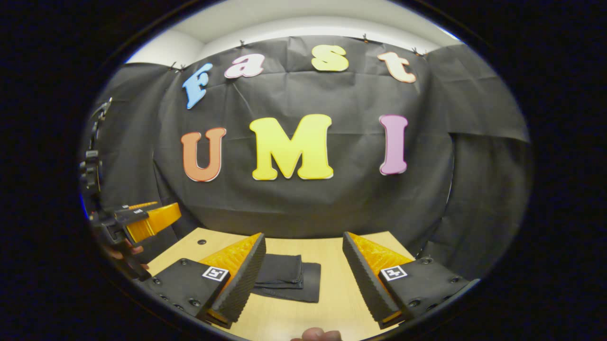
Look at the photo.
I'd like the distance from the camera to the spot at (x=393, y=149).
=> Around 0.59 m.
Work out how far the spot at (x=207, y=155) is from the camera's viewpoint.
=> Around 0.59 m.
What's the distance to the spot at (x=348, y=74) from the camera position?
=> Around 0.58 m.
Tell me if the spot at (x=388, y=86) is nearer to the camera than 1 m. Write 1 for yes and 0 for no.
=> 1
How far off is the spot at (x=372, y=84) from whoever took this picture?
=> Around 0.58 m.
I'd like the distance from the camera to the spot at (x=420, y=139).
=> Around 0.58 m.
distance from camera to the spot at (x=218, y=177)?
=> Around 0.61 m.
